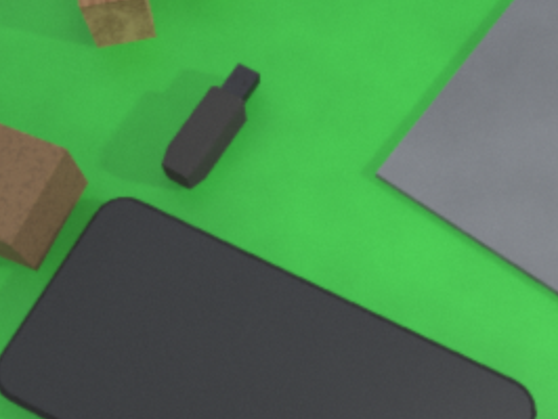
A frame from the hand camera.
* **line length the plug at (210, 128) to the phone at (273, 403):** 8.7cm.
* **the surface at (82, 122)–the surface at (470, 3) distance:** 13.8cm.
* **the phone at (273, 403) depth value:** 20.3cm.
* **measured depth of the plug at (210, 128):** 23.7cm.
* **the surface at (288, 344) distance from viewpoint:** 21.0cm.
